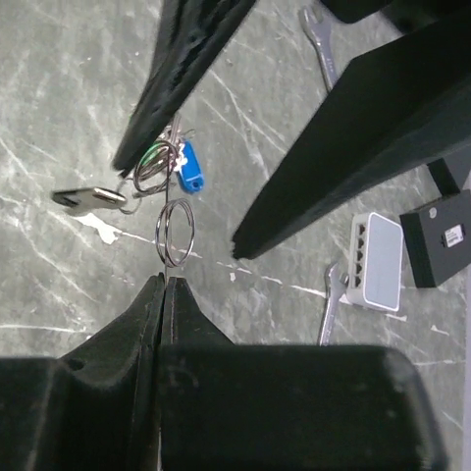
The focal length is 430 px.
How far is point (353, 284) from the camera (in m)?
0.469
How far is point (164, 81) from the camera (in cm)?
9.5
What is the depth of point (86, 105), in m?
0.324
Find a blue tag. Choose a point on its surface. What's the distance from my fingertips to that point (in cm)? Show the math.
Where the fingertips would meet: pixel (168, 287), depth ~ 14.9 cm
Blue tag: pixel (190, 172), depth ~ 36.3 cm
Ahead = object depth - fingertip depth = 36.3 - 14.9 = 21.4 cm
Right of the fingertips ~ 1.0 cm
Down from the fingertips ~ -7.1 cm
Total distance = sqrt(ahead**2 + right**2 + down**2) = sqrt(21.4**2 + 1.0**2 + (-7.1)**2) = 22.6 cm
